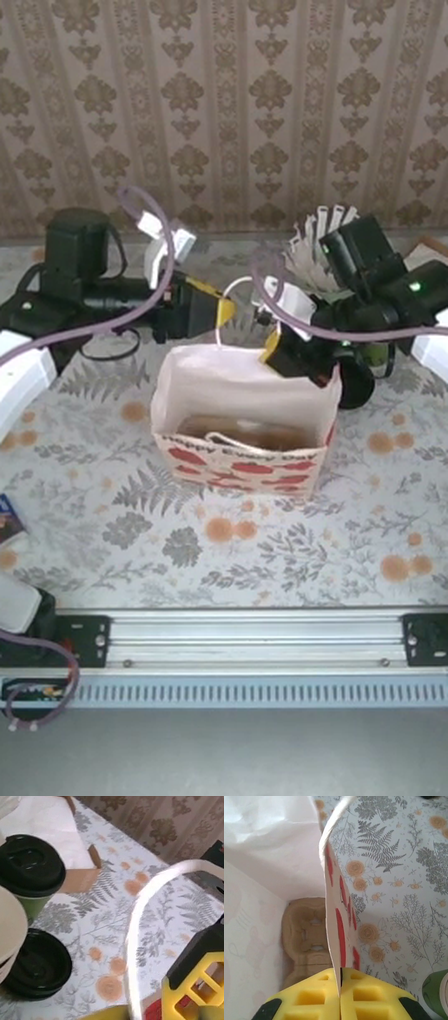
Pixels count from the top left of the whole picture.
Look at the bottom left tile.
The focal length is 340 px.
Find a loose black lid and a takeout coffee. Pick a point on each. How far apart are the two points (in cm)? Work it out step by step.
Loose black lid: pixel (38, 962), depth ≈ 42.2 cm
Takeout coffee: pixel (23, 866), depth ≈ 37.4 cm
Gap in the image plane ≈ 11.6 cm
Depth gap = 42.2 − 37.4 = 4.8 cm
Straight-line distance = √(gap in the image plane² + depth gap²) = √(11.6² + 4.8²) = 12.6 cm
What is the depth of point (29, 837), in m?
0.401
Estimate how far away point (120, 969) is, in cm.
50.3
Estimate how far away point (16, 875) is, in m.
0.361
